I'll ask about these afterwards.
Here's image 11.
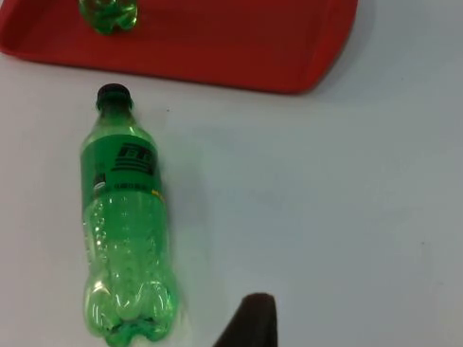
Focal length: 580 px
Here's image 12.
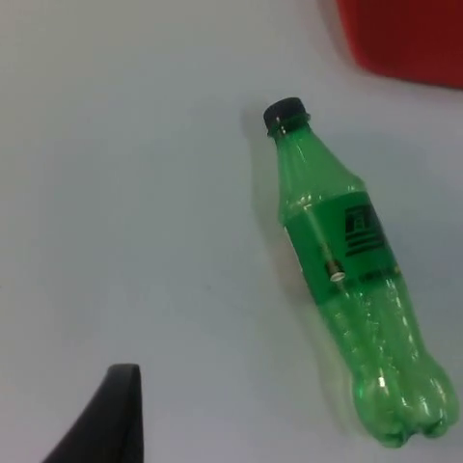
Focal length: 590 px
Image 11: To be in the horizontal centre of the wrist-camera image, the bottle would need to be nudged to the right.
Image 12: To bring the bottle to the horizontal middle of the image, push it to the left.
